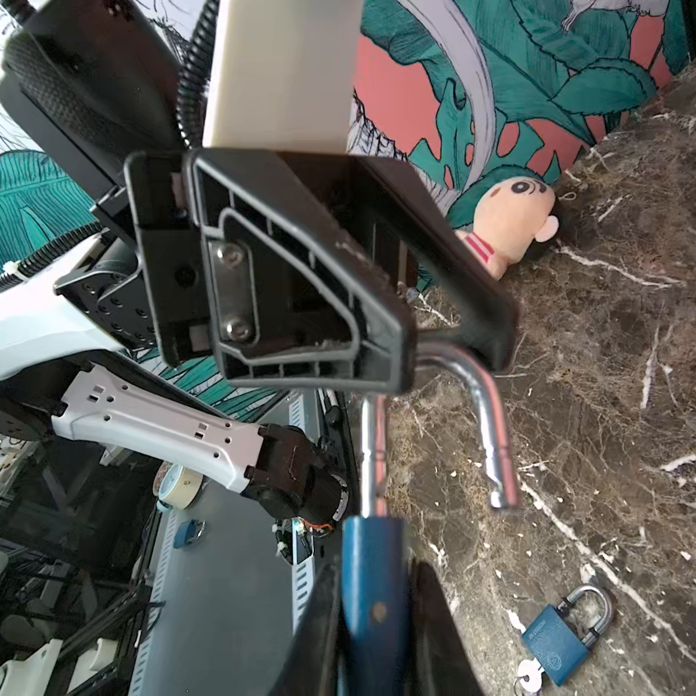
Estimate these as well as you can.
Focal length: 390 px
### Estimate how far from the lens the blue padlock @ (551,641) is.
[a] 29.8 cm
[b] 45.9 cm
a

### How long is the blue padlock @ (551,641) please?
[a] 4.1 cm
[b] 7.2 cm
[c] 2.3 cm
b

